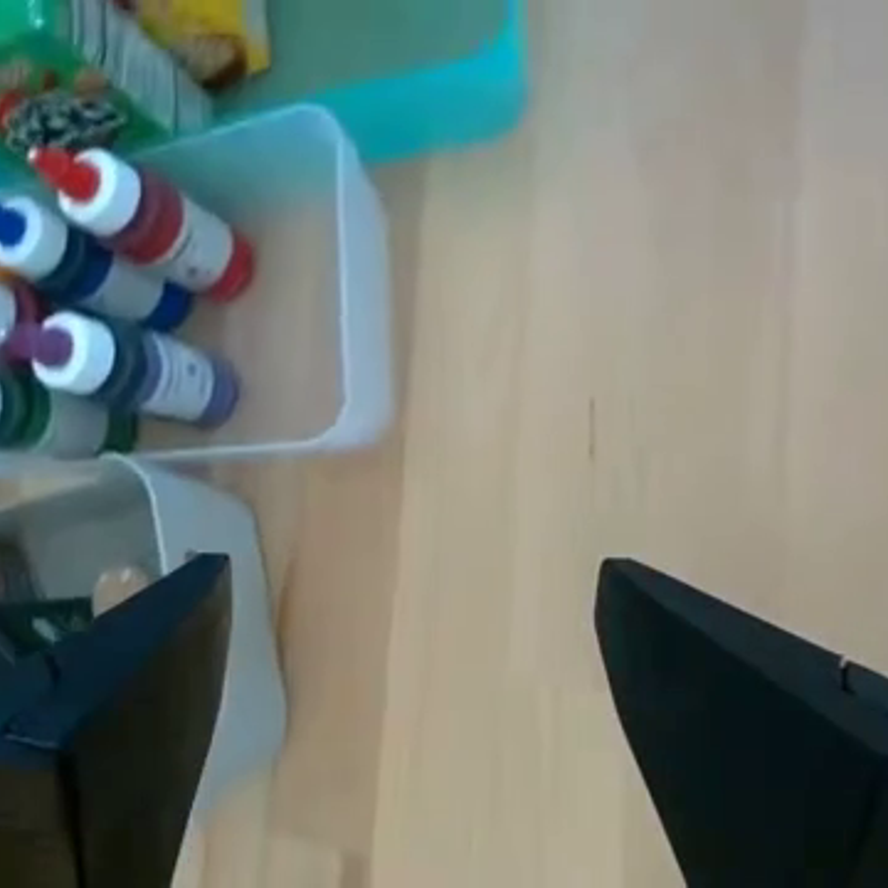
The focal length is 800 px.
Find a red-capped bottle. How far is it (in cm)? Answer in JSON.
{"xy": [119, 201], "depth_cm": 28.8}
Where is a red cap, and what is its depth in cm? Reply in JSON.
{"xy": [65, 171], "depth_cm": 27.5}
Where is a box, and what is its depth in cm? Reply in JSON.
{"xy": [38, 72], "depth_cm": 29.4}
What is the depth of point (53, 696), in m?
0.067
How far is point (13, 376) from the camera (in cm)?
32.2
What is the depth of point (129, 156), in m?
0.322
